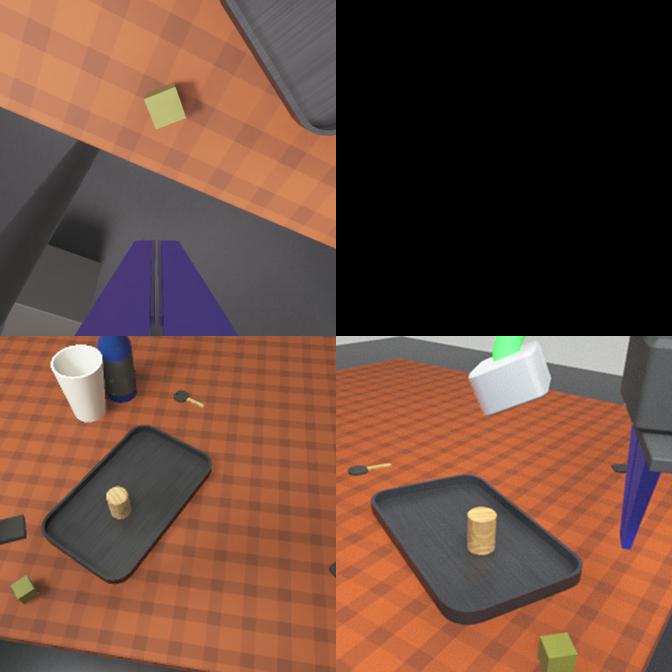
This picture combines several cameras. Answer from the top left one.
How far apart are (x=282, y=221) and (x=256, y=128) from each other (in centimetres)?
9.2

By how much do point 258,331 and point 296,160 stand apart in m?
1.64

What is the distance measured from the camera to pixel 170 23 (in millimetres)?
176

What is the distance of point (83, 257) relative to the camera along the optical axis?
126.3 cm

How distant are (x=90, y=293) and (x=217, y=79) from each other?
3.806ft

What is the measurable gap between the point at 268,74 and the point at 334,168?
0.329 ft

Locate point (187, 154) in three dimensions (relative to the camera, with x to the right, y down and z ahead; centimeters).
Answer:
(1.5, -1.1, 21.5)

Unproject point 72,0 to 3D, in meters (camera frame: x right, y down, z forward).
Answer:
(-0.061, -0.106, 0.169)

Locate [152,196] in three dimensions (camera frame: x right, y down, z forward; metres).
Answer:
(-0.066, 0.120, 1.139)

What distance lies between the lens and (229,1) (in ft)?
0.52

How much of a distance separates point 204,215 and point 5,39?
1.08m

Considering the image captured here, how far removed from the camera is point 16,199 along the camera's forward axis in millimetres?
1130

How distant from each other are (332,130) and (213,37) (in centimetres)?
10.5

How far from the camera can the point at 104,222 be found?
119.1cm

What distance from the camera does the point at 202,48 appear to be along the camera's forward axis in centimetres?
18.3

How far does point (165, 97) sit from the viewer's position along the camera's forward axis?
6.88 inches

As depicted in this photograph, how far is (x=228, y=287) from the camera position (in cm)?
137.4

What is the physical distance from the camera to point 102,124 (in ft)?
0.67
